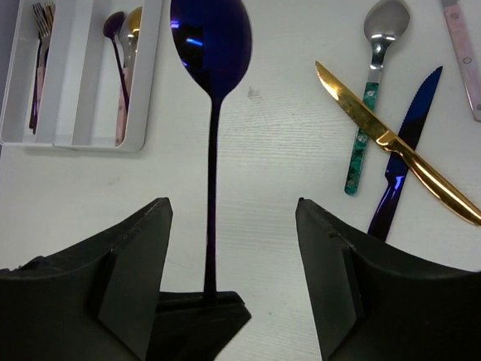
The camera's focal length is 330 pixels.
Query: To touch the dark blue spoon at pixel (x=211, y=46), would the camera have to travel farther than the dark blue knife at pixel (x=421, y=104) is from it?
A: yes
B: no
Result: B
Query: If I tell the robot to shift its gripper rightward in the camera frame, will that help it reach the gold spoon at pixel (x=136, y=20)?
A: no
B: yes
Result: A
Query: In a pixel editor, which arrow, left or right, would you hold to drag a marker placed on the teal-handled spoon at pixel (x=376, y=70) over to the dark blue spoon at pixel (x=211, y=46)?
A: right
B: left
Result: B
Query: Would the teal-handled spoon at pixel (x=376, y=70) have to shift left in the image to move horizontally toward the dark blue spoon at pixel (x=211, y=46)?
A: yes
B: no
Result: A
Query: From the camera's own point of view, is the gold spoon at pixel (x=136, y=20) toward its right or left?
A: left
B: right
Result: A
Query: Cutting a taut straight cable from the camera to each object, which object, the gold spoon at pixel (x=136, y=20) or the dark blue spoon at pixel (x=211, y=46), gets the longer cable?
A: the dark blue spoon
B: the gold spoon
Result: B
